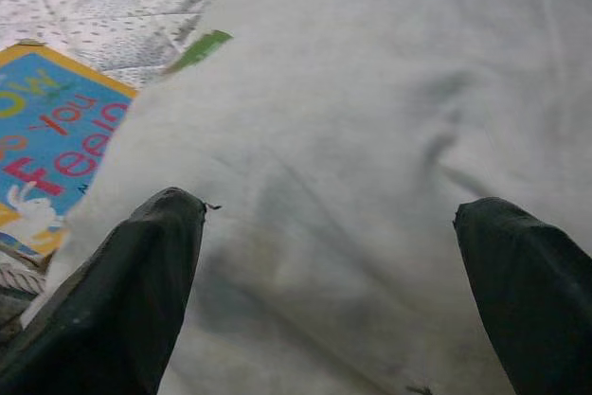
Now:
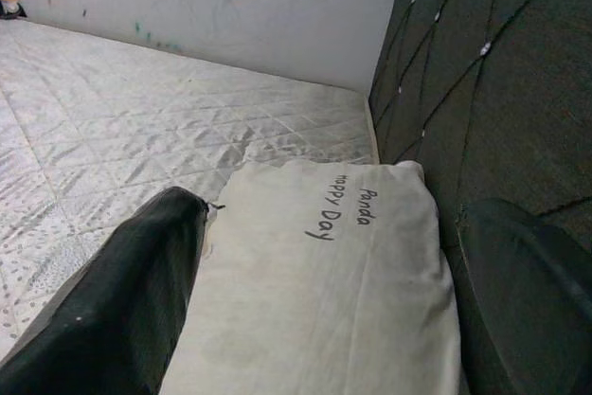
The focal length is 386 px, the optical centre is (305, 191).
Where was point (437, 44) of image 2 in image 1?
out of view
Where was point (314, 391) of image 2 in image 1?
out of view
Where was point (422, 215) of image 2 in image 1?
out of view
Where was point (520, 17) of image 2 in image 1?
out of view
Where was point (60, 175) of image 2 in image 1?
out of view
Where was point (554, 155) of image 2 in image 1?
out of view
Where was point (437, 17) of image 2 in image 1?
out of view
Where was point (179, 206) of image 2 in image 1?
on the gripper
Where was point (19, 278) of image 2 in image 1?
[61, 2]
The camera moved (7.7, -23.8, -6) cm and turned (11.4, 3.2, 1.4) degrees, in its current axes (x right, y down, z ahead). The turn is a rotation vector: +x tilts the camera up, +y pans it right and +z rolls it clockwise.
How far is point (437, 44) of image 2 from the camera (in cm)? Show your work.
Same point in image 1: out of view, so can't triangulate
Depth: about 69.6 cm
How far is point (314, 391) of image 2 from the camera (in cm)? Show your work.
Same point in image 1: out of view, so can't triangulate
Depth: about 29.0 cm
